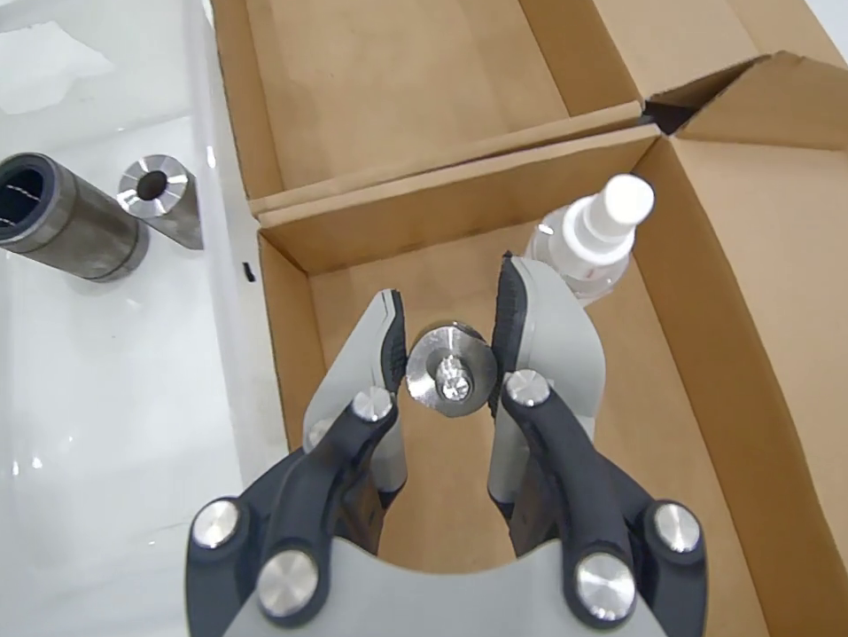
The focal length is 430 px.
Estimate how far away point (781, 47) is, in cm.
34.2
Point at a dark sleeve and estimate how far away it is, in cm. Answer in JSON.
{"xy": [60, 218], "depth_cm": 20.2}
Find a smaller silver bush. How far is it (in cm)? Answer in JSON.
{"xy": [163, 194], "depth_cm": 22.1}
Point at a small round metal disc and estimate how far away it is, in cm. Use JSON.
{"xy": [449, 373], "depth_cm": 11.2}
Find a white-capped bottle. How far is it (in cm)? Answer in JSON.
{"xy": [599, 241], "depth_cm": 13.9}
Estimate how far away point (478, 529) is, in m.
0.23
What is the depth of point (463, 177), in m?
0.21
